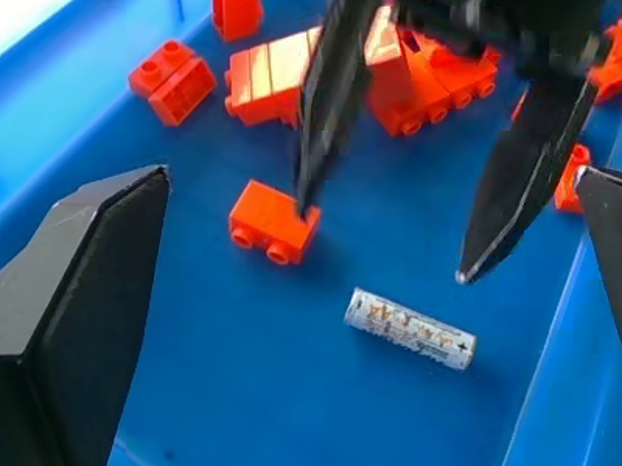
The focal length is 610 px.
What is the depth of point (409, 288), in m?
0.21
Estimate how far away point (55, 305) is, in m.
0.06
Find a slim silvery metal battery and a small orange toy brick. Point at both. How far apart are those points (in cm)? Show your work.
Slim silvery metal battery: at (408, 330), depth ≈ 19.8 cm
Small orange toy brick: at (274, 222), depth ≈ 21.1 cm
Offset across the image ≈ 5.6 cm
Depth offset = 21.1 - 19.8 = 1.3 cm
Distance = sqrt(offset across the image^2 + depth offset^2) = sqrt(5.6^2 + 1.3^2) = 5.7 cm
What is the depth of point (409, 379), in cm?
19.7
